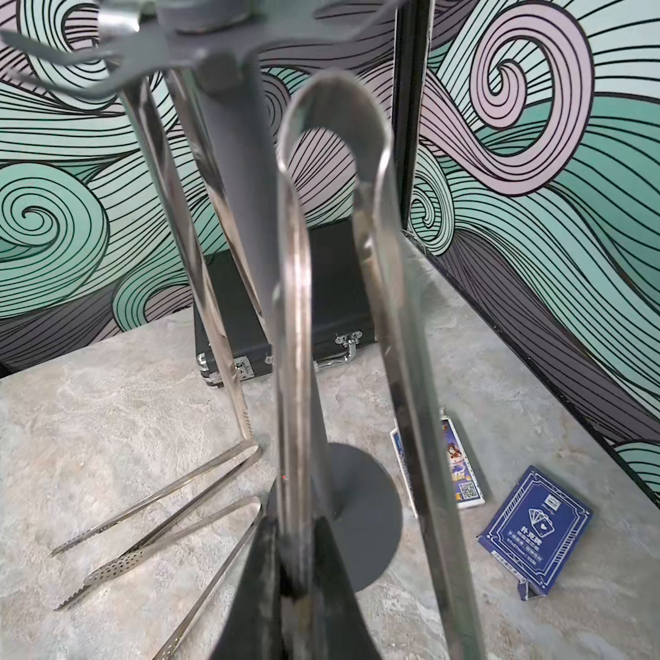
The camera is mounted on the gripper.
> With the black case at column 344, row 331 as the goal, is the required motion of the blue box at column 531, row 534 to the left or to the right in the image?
left
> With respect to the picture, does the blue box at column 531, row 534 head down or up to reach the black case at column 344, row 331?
up
